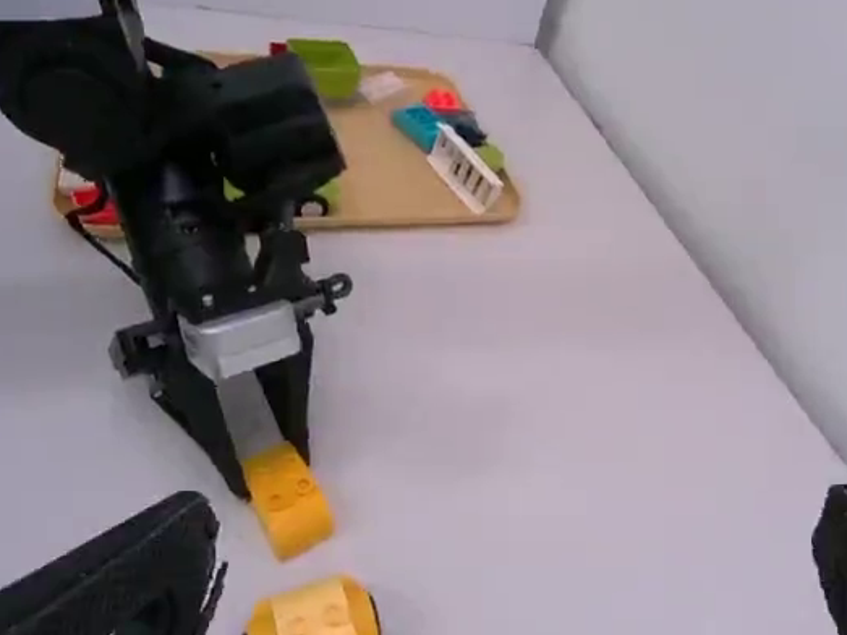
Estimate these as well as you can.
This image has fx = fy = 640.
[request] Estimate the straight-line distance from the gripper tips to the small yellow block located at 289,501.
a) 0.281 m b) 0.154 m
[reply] a
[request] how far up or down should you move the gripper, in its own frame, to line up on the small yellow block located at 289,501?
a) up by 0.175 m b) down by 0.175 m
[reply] b
